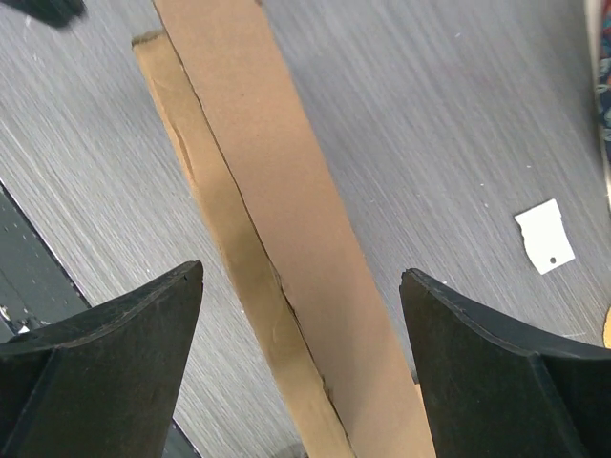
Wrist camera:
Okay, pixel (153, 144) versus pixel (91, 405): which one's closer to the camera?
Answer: Pixel (91, 405)
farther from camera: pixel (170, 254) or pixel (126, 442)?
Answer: Pixel (170, 254)
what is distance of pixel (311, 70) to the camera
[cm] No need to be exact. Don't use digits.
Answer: Thirty-five centimetres
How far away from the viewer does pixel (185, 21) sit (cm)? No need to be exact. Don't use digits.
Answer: Thirteen centimetres
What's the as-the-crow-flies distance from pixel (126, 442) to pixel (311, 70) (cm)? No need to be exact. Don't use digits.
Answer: Thirty-three centimetres
